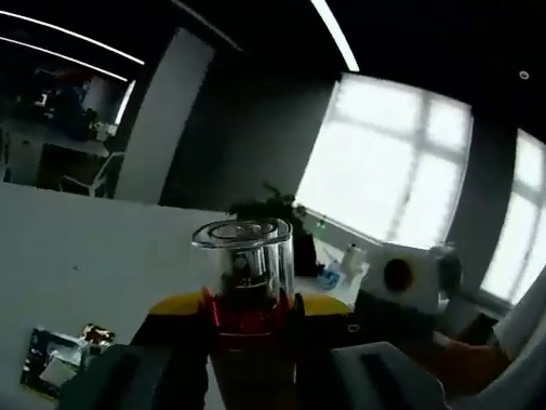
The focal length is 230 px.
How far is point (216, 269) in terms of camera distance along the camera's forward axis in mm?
86

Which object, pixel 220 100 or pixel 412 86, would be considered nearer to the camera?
pixel 412 86

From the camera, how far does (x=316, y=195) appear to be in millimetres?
2652

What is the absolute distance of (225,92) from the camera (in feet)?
10.921

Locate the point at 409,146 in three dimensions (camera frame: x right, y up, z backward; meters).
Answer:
(1.495, 0.595, -2.113)

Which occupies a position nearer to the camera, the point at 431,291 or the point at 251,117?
the point at 431,291

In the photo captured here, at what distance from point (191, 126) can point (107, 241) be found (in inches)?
132.26

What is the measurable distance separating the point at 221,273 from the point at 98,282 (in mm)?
586

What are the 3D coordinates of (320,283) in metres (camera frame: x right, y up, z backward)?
(0.237, -0.385, -1.059)

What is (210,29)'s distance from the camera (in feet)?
7.489

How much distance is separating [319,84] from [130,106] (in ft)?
8.231

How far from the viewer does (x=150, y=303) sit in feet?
1.614

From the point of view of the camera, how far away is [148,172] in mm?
2679

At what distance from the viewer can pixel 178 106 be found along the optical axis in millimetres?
2623

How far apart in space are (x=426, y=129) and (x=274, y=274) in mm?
2687

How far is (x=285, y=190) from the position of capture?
2785 mm

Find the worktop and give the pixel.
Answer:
[39,243]

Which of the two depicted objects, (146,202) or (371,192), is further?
(146,202)
